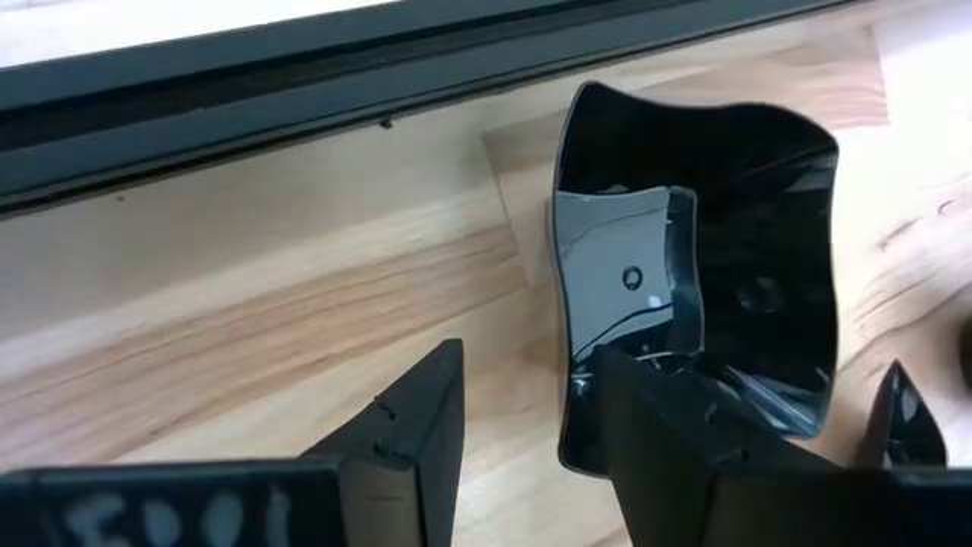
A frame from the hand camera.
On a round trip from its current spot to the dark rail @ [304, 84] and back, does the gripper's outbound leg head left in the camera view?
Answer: yes
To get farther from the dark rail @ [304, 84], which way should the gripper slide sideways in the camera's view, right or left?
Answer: right
